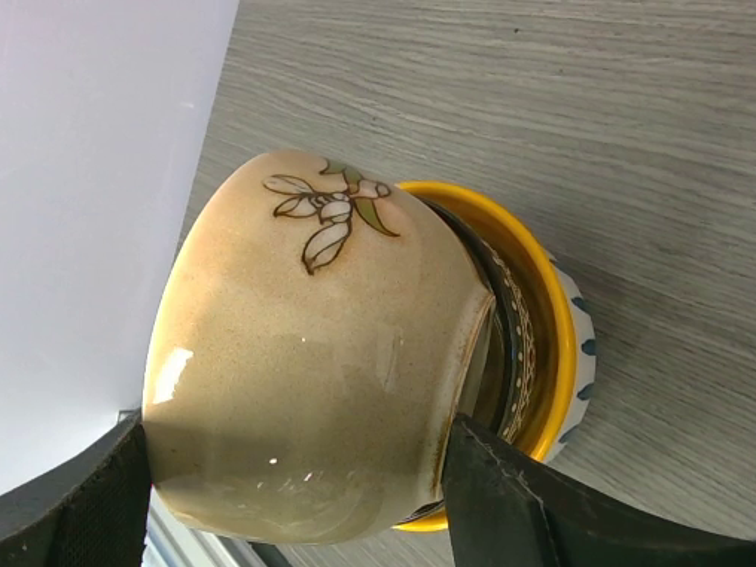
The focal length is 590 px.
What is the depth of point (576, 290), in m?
0.20
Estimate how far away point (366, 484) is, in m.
0.13
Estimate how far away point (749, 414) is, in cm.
19.1
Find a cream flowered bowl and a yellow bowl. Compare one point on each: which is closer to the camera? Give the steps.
Cream flowered bowl: at (322, 334), depth ≈ 12.2 cm
Yellow bowl: at (500, 229), depth ≈ 18.3 cm
Comparison: 12.2 < 18.3
Closer to the camera: cream flowered bowl
